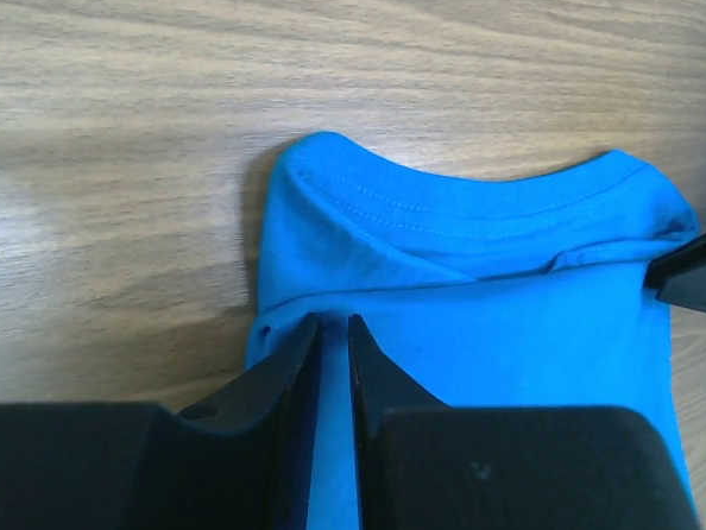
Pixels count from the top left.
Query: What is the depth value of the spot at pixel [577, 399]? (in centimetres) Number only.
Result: 20.7
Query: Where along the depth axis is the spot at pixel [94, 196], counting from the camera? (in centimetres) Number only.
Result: 12.5
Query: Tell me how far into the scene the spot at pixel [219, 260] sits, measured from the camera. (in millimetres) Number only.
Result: 142
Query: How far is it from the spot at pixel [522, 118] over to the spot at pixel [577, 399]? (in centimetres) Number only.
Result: 12.6
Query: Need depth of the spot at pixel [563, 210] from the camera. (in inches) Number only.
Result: 8.0
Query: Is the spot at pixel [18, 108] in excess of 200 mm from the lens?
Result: No
